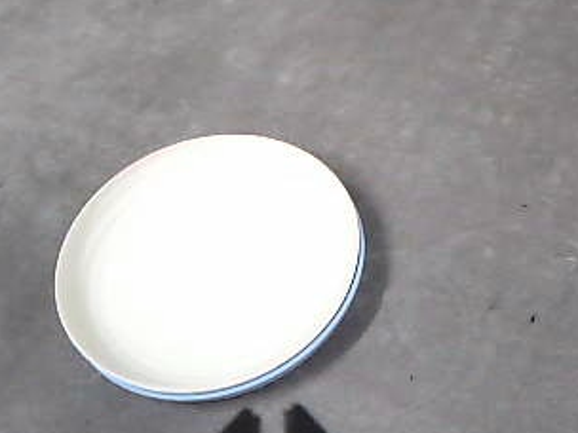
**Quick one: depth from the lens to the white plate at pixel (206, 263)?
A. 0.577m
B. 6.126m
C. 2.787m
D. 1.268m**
A.

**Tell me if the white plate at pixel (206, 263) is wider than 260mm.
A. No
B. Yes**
A.

